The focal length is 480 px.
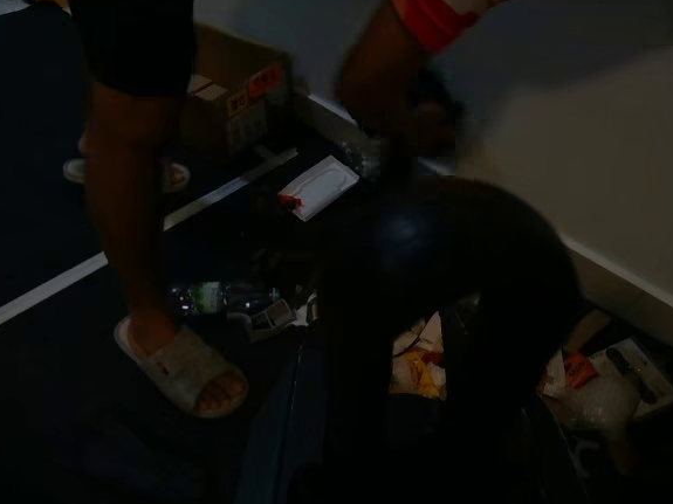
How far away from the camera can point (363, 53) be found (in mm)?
531

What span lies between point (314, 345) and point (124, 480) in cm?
69.9

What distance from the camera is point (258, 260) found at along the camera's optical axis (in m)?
0.880

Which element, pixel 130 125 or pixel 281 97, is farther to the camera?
pixel 281 97

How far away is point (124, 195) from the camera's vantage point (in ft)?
1.878

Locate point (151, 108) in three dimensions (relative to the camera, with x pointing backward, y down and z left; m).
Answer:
(-0.517, -0.158, 0.204)

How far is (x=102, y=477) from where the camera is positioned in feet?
2.141

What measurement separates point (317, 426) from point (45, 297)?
920 mm

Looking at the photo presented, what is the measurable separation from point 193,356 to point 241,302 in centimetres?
13.1

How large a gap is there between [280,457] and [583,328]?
88.3cm

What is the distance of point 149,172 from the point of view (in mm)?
575

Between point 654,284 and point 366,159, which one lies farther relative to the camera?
point 366,159

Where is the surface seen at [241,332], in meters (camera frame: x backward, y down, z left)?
(-0.816, 0.139, 0.164)

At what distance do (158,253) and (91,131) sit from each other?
18.4 centimetres

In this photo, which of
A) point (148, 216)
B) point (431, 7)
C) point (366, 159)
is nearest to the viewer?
point (431, 7)

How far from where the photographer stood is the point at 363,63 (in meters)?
0.538

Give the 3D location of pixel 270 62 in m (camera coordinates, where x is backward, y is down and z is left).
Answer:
(-1.078, -0.435, 0.152)

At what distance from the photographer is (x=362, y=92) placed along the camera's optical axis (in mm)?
569

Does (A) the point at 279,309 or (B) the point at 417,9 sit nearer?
(B) the point at 417,9

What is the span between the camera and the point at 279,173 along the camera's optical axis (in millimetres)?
1078

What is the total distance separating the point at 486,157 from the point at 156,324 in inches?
25.37

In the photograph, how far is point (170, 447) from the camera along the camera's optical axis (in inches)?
27.06

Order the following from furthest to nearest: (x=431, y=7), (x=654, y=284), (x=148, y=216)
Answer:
1. (x=654, y=284)
2. (x=148, y=216)
3. (x=431, y=7)
